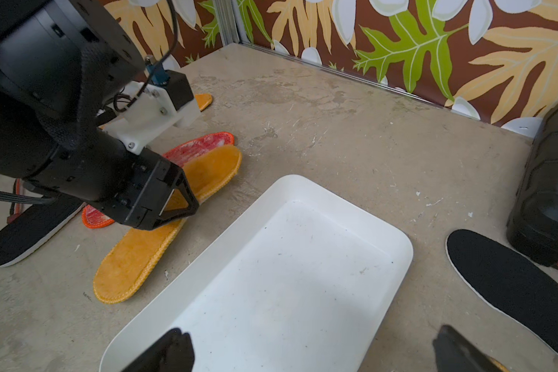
lateral delta fingertips to the fleecy yellow insole at (130, 262)
(Unit: cm)
left 20.5

distance left right from fingers to the black insole at (499, 273)? (Unit: cm)
right 21.8

Measured only along the gripper's pointing direction, how far away from the fingertips is the black insole at (499, 273)? (Unit: cm)
16.3

What is the depth gap between the gripper fingertips and the fleecy yellow insole at (130, 262), along the approach direction only? (Unit: cm)
16.3

